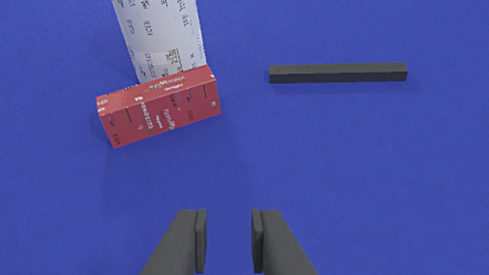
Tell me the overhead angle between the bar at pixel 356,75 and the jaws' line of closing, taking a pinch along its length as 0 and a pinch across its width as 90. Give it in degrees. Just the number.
5
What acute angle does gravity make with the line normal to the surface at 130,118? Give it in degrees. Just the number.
90
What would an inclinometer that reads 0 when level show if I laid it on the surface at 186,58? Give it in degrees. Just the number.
90
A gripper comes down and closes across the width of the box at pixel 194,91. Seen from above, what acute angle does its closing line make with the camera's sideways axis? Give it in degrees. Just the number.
73
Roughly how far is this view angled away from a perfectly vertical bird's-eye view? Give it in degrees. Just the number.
42
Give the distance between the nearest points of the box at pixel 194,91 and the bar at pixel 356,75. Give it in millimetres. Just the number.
58
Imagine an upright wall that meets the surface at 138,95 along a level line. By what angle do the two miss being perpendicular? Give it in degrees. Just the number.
0
